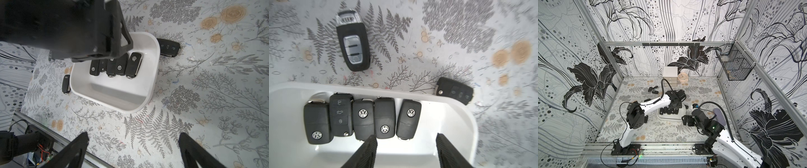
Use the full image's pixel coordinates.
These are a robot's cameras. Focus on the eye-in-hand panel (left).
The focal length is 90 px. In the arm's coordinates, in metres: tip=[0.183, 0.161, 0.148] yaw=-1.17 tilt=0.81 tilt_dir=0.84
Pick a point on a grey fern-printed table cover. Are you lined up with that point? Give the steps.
Grey fern-printed table cover: at (189, 102)
Going straight down, the gripper lands at: (158, 122)
Gap right in the image ≈ 0.068 m
Gap up in the image ≈ 0.042 m
Image right, in the arm's axes = (cos(yaw), sin(yaw)) = (cos(-1.17), sin(-1.17)) = (0.390, -0.921)
Image up, in the arm's axes = (-sin(yaw), cos(yaw)) = (0.921, 0.390)
Move = gap right × image right + gap up × image up = 0.068 × (0.390, -0.921) + 0.042 × (0.921, 0.390) = (0.065, -0.046) m
Target = tip + move = (0.183, 0.161) + (0.065, -0.046) = (0.248, 0.115) m
Length of the move = √(0.065² + (-0.046)²) = 0.080 m
Lined up (within 0.02 m)? 0.080 ≥ 0.02, so no
